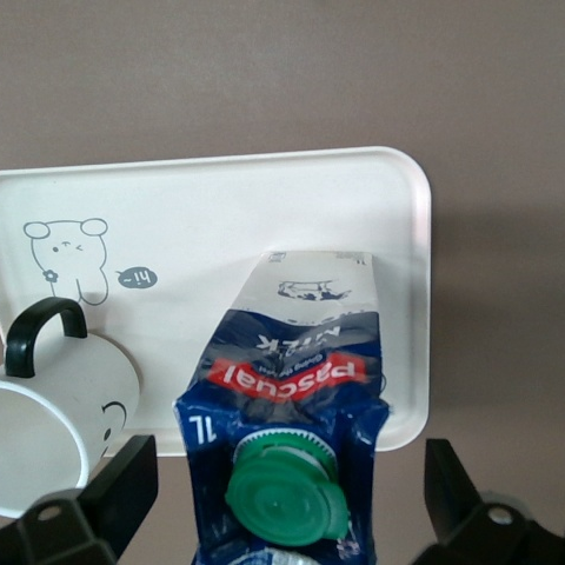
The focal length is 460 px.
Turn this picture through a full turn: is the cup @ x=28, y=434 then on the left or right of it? left
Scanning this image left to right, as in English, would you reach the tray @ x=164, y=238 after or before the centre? before
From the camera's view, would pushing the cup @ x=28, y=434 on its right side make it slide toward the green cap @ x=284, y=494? no
